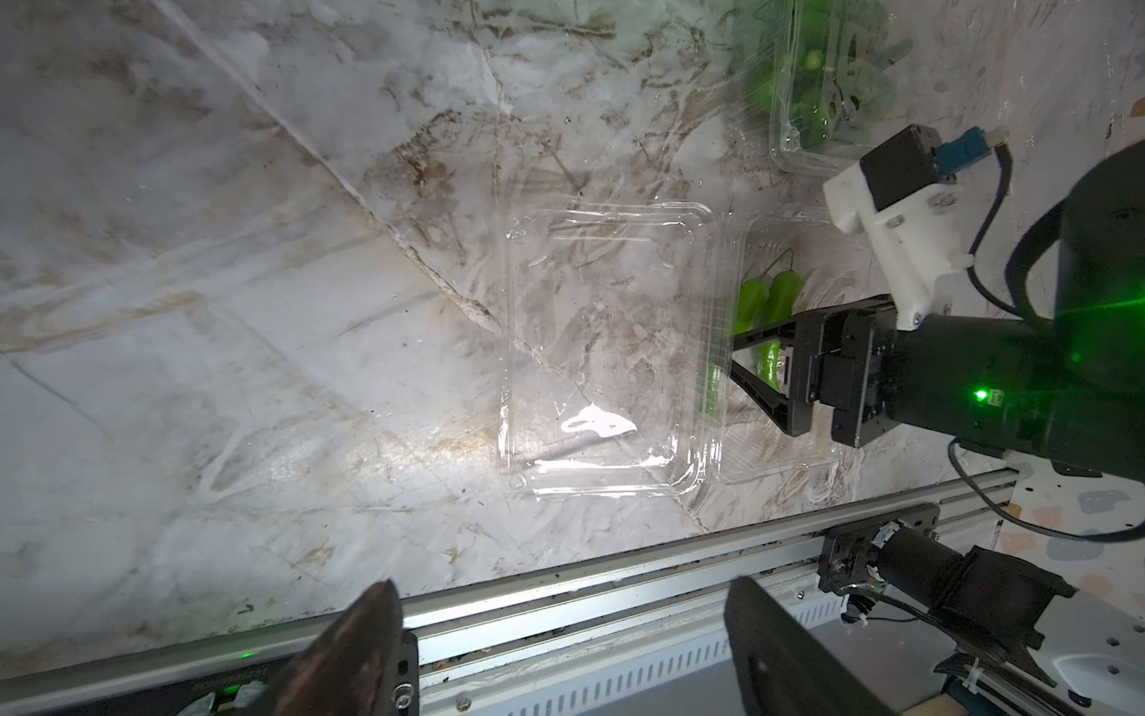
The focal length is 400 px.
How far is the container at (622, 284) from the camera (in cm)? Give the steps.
Actual size ≈ 19.5 cm
Edge pixels: (615, 495), (624, 206)
Size in the image = √((624 - 615)² + (495 - 206)²) = 289 px
Depth = focal length · actual size / size in the image = 400 · 19.5 / 289 = 27.0 cm
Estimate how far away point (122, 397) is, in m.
0.187
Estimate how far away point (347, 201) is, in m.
0.204
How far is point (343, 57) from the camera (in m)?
0.191
